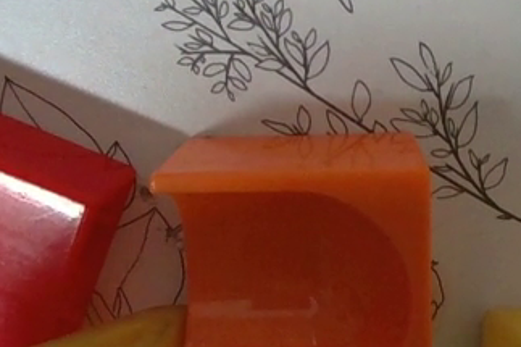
Q: The gripper needs to line up with the orange lego at (308, 331); what side-to-side move does that take?
A: 0.4 centimeters left
Q: How far away does the orange lego at (308, 331) sit from the point where this was shot?
A: about 7.7 centimeters
